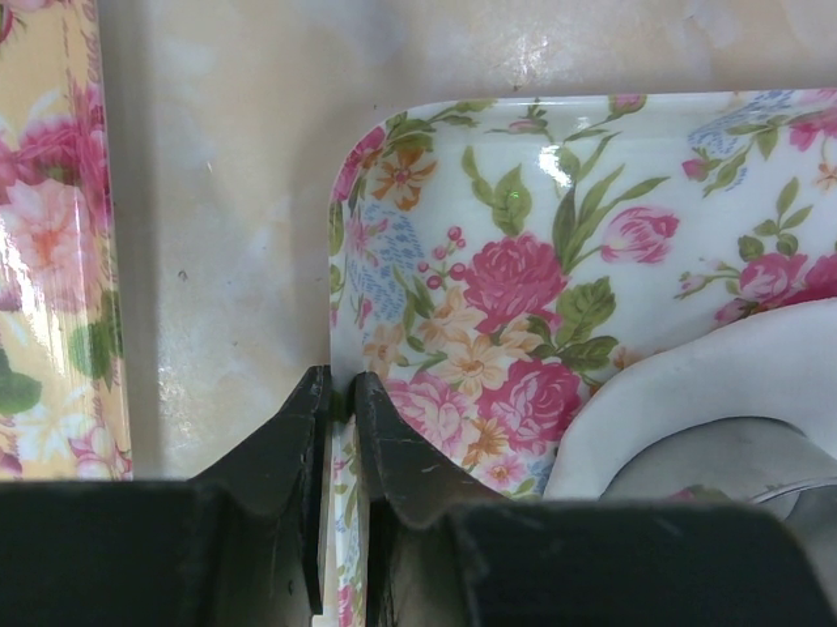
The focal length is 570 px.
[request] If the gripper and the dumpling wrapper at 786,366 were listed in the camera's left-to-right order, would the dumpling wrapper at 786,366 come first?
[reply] No
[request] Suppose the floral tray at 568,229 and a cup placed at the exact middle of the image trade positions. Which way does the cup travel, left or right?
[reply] Right
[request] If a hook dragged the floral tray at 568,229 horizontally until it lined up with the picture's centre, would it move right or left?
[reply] Left
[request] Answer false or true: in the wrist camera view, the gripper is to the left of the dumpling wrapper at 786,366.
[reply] True
